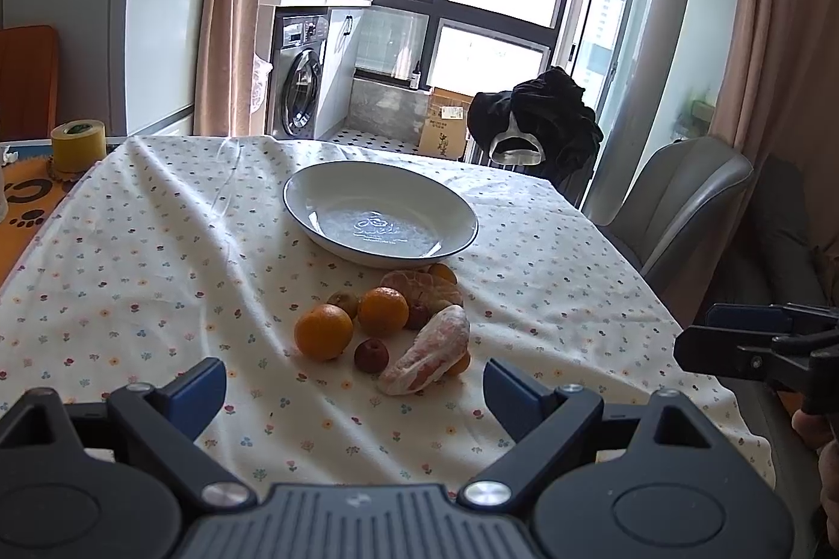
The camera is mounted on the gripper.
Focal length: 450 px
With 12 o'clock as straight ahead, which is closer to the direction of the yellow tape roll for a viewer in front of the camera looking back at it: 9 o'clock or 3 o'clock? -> 3 o'clock
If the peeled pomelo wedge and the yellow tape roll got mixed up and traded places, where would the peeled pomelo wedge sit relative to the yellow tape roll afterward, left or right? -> left
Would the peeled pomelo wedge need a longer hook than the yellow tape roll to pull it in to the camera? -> no
